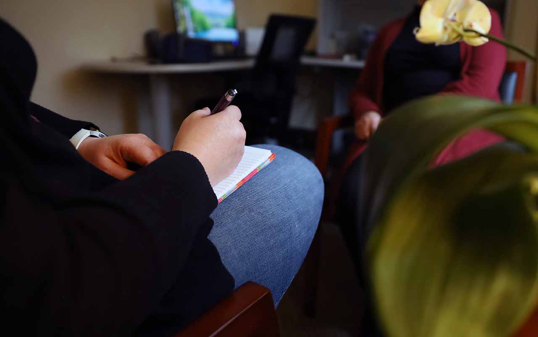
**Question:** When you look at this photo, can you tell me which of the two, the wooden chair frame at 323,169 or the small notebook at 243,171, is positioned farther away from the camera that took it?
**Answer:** The wooden chair frame

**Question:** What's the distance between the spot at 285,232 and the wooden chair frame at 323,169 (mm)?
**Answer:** 612 millimetres

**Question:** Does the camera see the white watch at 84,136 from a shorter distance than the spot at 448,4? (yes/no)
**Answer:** No

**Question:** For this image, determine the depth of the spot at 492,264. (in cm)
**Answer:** 40.3 centimetres

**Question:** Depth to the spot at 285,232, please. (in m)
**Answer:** 0.778 metres

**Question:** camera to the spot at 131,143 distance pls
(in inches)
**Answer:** 30.7 inches

